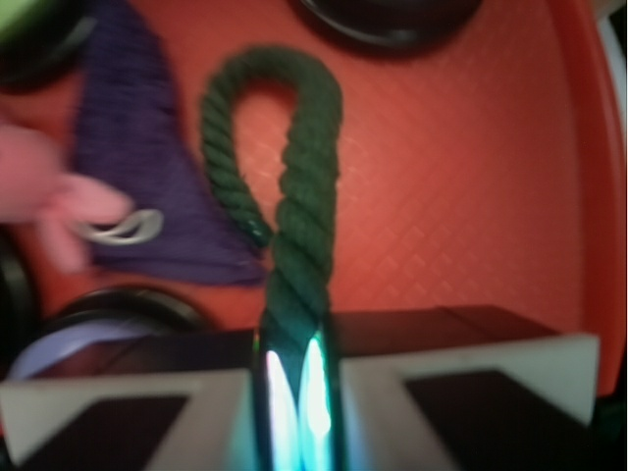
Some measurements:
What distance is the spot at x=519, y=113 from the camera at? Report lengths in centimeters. About 13.3 cm
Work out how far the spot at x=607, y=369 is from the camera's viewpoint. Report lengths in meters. About 0.130 m
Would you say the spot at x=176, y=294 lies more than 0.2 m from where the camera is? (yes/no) No
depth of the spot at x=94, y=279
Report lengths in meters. About 0.127 m
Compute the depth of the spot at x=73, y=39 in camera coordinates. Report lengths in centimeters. About 11.7 cm
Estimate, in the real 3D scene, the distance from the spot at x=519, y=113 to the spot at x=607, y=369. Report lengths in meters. About 0.123 m
